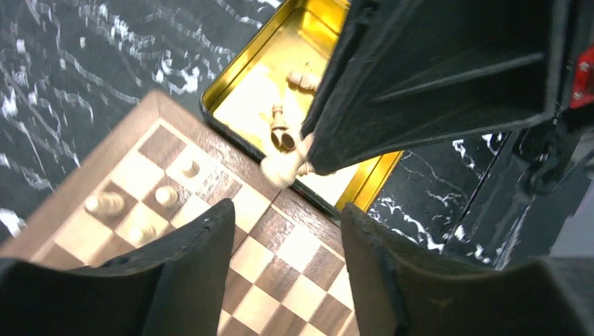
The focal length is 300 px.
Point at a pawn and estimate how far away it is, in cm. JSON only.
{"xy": [104, 204], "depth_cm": 21.2}
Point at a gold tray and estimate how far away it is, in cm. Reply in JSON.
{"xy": [291, 45], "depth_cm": 31.7}
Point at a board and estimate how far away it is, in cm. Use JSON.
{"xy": [287, 299], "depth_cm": 26.3}
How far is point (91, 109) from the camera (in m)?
0.27
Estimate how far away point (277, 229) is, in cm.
26.8
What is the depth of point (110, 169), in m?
0.25
